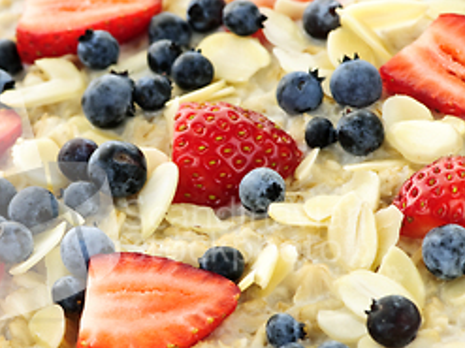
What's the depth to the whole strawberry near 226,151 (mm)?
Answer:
about 339 mm
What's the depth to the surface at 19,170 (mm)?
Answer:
about 352 mm
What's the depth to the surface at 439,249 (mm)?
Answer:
about 314 mm
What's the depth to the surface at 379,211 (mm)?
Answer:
about 328 mm
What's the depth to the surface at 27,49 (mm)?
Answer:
about 388 mm
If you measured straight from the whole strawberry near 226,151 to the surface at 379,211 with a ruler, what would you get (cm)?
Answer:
about 3.6 cm
